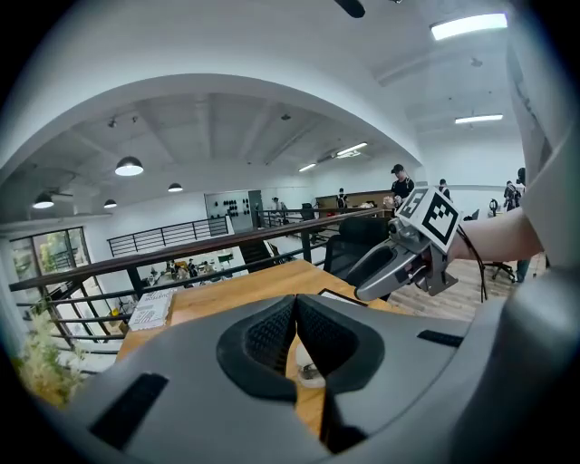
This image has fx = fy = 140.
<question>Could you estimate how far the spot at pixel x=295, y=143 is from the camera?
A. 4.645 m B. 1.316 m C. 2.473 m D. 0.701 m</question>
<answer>A</answer>
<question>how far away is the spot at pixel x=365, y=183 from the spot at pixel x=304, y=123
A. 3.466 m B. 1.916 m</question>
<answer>A</answer>
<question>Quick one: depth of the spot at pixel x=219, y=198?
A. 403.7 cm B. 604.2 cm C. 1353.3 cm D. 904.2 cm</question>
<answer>B</answer>
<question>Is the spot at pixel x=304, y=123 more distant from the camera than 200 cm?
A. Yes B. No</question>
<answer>A</answer>
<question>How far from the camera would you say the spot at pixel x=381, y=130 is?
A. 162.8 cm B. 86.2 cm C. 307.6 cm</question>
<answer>A</answer>
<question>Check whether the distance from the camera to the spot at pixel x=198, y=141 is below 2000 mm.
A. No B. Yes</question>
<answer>A</answer>
